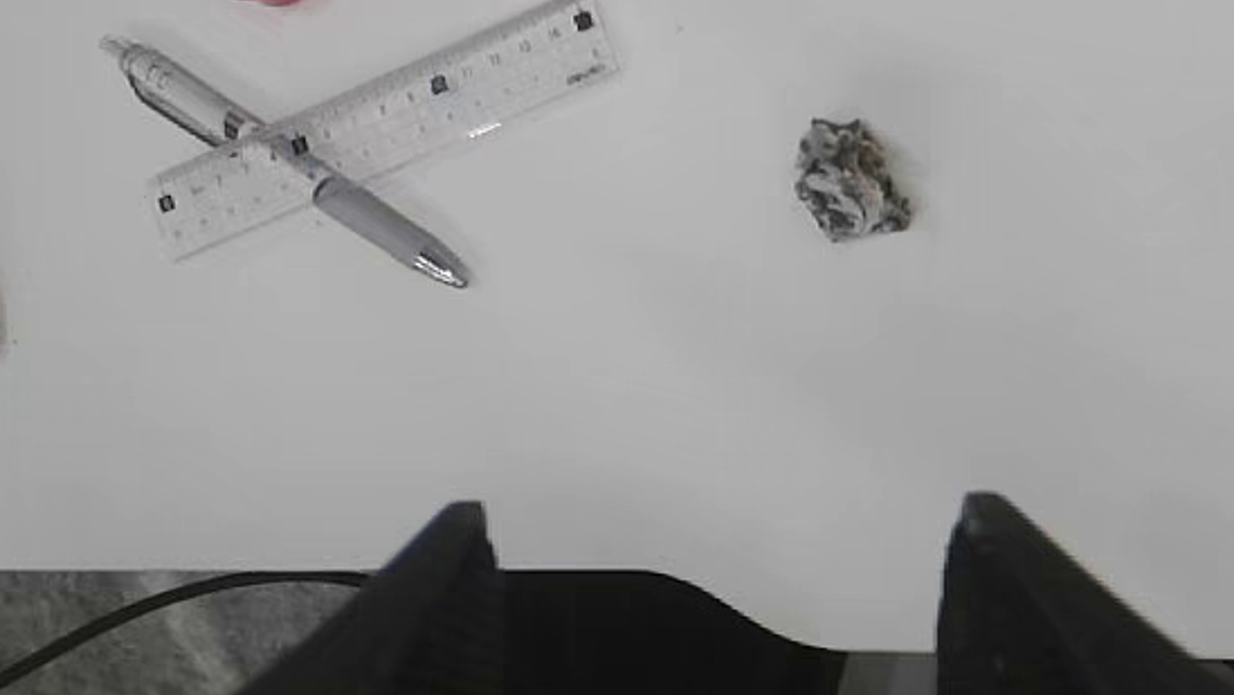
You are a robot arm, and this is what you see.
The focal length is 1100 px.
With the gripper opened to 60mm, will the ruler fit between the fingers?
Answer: Yes
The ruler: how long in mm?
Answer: Looks like 162mm.
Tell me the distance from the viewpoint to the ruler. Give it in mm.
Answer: 337mm or so.
